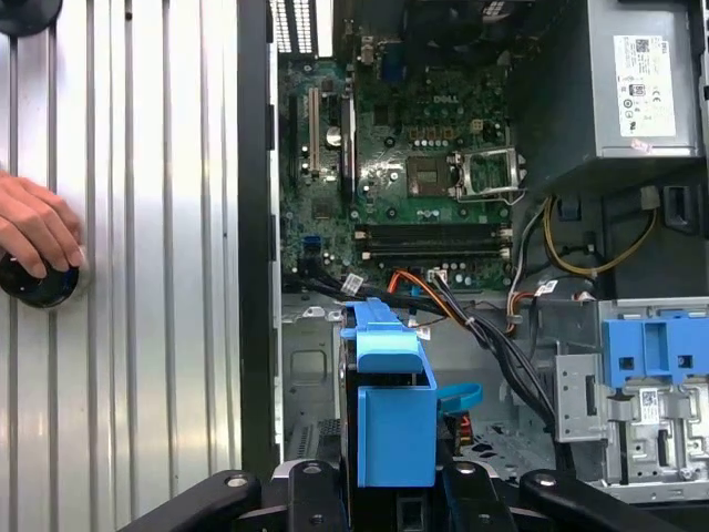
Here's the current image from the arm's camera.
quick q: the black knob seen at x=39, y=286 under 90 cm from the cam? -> yep
